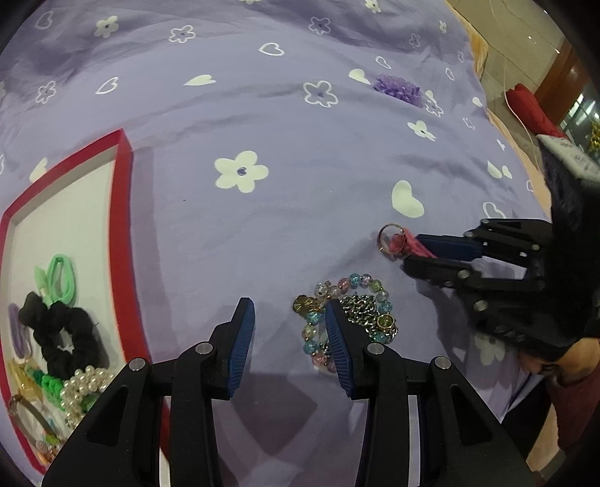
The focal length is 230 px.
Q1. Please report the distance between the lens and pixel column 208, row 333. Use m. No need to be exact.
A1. Roughly 0.12 m

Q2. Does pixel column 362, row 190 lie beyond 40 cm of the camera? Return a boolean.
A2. False

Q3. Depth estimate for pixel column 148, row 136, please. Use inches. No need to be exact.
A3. Roughly 7 in

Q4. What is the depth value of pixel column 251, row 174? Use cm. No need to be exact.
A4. Roughly 17 cm

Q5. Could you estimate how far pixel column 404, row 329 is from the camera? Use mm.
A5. Roughly 138 mm

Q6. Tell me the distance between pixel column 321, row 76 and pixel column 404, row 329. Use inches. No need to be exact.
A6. Roughly 13 in

